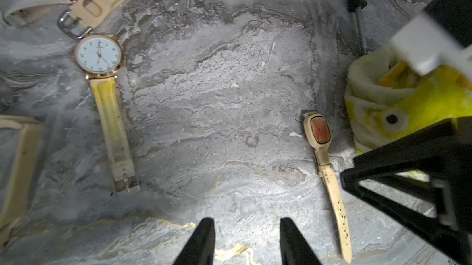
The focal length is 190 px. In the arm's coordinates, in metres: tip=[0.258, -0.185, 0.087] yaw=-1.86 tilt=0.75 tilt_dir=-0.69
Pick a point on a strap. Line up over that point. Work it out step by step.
Strap: at (119, 158)
Spot straight below the gripper: (217, 201)
Error right in the picture ≈ -0.075 m
Error up in the picture ≈ 0.034 m
Picture right, in the arm's axes = (cos(yaw), sin(yaw)) = (cos(-1.86), sin(-1.86)) = (-0.285, -0.958)
Picture up, in the arm's axes = (-sin(yaw), cos(yaw)) = (0.958, -0.285)
Move = error right · picture right + error up · picture up = -0.075 · (-0.285, -0.958) + 0.034 · (0.958, -0.285) = (0.054, 0.062) m
Goal = tip + move = (0.258, -0.185) + (0.054, 0.062) = (0.312, -0.123) m
Distance to move = √(0.054² + 0.062²) = 0.082 m
Already lined up (within 0.02 m)? 0.082 ≥ 0.02, so no
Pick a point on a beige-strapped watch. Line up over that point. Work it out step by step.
Beige-strapped watch: at (315, 124)
Spot straight below the gripper: (217, 201)
Error right in the picture ≈ 0.101 m
Error up in the picture ≈ 0.071 m
Picture right, in the arm's axes = (cos(yaw), sin(yaw)) = (cos(-1.86), sin(-1.86)) = (-0.285, -0.958)
Picture up, in the arm's axes = (-sin(yaw), cos(yaw)) = (0.958, -0.285)
Move = error right · picture right + error up · picture up = 0.101 · (-0.285, -0.958) + 0.071 · (0.958, -0.285) = (0.039, -0.117) m
Goal = tip + move = (0.258, -0.185) + (0.039, -0.117) = (0.297, -0.302) m
Distance to move = √(0.039² + (-0.117)²) = 0.123 m
Already lined up (within 0.02 m)? 0.123 ≥ 0.02, so no
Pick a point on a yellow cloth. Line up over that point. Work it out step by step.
Yellow cloth: at (388, 113)
Spot straight below the gripper: (217, 201)
Error right in the picture ≈ 0.163 m
Error up in the picture ≈ 0.078 m
Picture right, in the arm's axes = (cos(yaw), sin(yaw)) = (cos(-1.86), sin(-1.86)) = (-0.285, -0.958)
Picture up, in the arm's axes = (-sin(yaw), cos(yaw)) = (0.958, -0.285)
Move = error right · picture right + error up · picture up = 0.163 · (-0.285, -0.958) + 0.078 · (0.958, -0.285) = (0.028, -0.178) m
Goal = tip + move = (0.258, -0.185) + (0.028, -0.178) = (0.286, -0.363) m
Distance to move = √(0.028² + (-0.178)²) = 0.180 m
Already lined up (within 0.02 m)? 0.180 ≥ 0.02, so no
